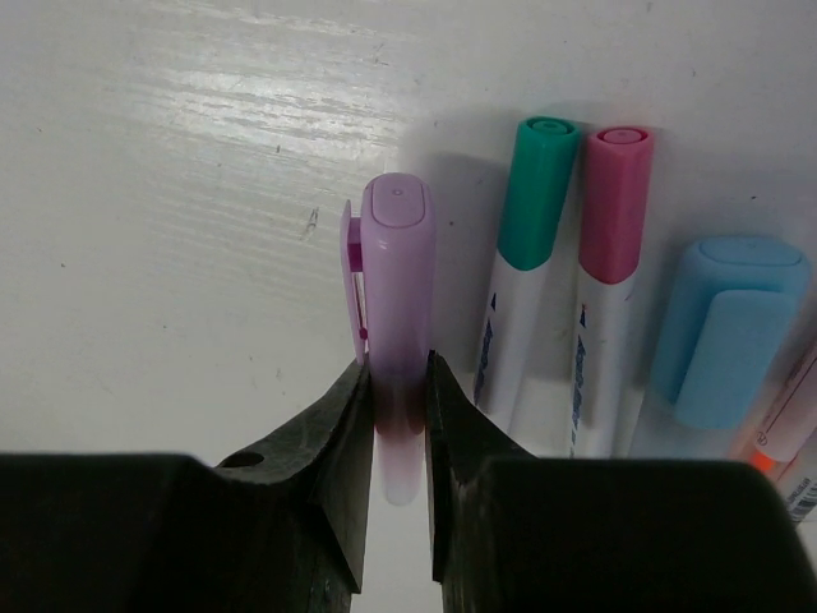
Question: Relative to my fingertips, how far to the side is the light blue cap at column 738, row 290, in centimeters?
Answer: right by 6.9

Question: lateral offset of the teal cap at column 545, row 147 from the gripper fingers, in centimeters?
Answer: right by 3.0

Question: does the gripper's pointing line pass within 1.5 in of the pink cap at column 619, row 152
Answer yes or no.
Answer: no

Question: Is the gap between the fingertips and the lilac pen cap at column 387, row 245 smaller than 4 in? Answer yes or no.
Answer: yes

